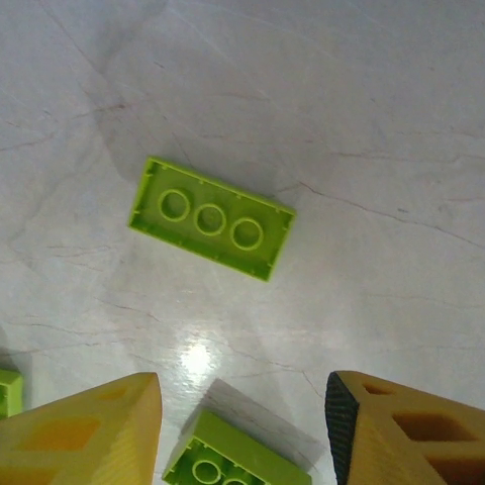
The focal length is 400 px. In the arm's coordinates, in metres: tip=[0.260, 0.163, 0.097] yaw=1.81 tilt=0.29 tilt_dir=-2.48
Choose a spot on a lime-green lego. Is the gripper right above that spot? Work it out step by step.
Lime-green lego: at (236, 227)
Spot straight below the gripper: (267, 285)
Offset right in the image ≈ -0.012 m
Offset up in the image ≈ 0.027 m
Image right, in the arm's axes = (cos(yaw), sin(yaw)) = (cos(1.81), sin(1.81)) = (-0.237, 0.972)
Image up, in the arm's axes = (-sin(yaw), cos(yaw)) = (-0.972, -0.237)
Move = offset right · image right + offset up · image up = -0.012 · (-0.237, 0.972) + 0.027 · (-0.972, -0.237) = (-0.023, -0.018) m
Goal = tip + move = (0.260, 0.163) + (-0.023, -0.018) = (0.237, 0.145) m
Length of the move = √((-0.023)² + (-0.018)²) = 0.029 m
Lined up (within 0.02 m)? 0.029 ≥ 0.02, so no
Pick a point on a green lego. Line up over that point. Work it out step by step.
Green lego: at (214, 454)
Spot straight below the gripper: (267, 285)
Offset right in the image ≈ -0.023 m
Offset up in the image ≈ -0.078 m
Image right, in the arm's axes = (cos(yaw), sin(yaw)) = (cos(1.81), sin(1.81)) = (-0.237, 0.972)
Image up, in the arm's axes = (-sin(yaw), cos(yaw)) = (-0.972, -0.237)
Move = offset right · image right + offset up · image up = -0.023 · (-0.237, 0.972) + (-0.078) · (-0.972, -0.237) = (0.081, -0.004) m
Goal = tip + move = (0.260, 0.163) + (0.081, -0.004) = (0.341, 0.159) m
Length of the move = √(0.081² + (-0.004)²) = 0.081 m
Already lined up (within 0.02 m)? 0.081 ≥ 0.02, so no
